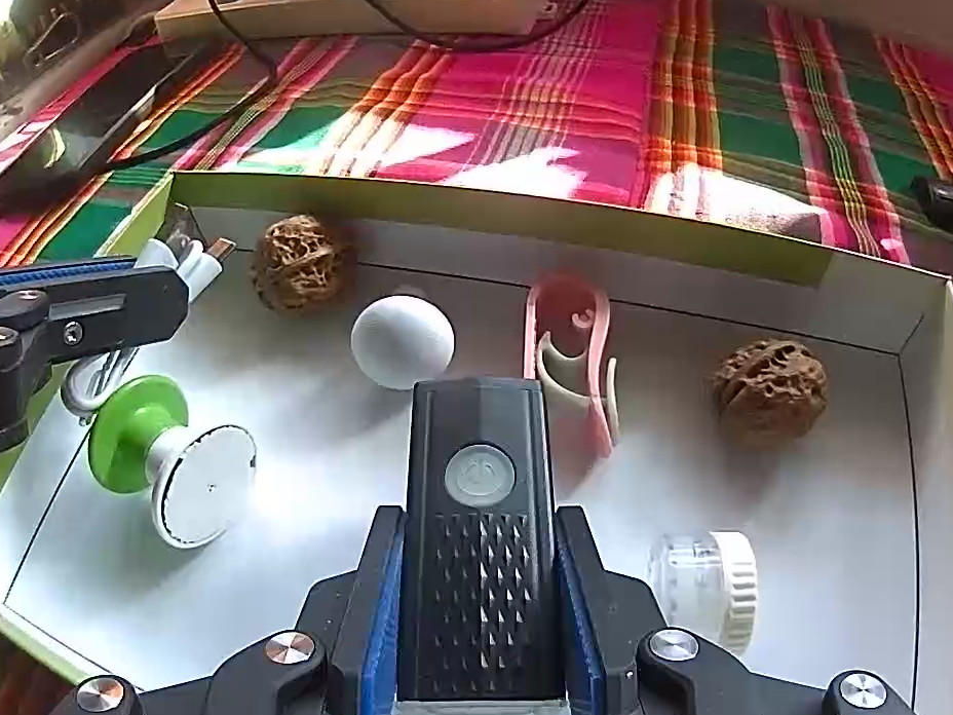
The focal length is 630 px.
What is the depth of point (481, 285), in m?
0.189
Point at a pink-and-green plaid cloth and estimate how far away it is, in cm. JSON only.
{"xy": [684, 103], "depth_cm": 25.7}
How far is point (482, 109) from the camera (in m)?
0.258
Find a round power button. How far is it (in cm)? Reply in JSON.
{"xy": [479, 478], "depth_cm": 11.4}
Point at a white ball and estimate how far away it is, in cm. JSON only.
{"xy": [399, 339], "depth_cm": 15.6}
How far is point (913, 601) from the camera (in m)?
0.121
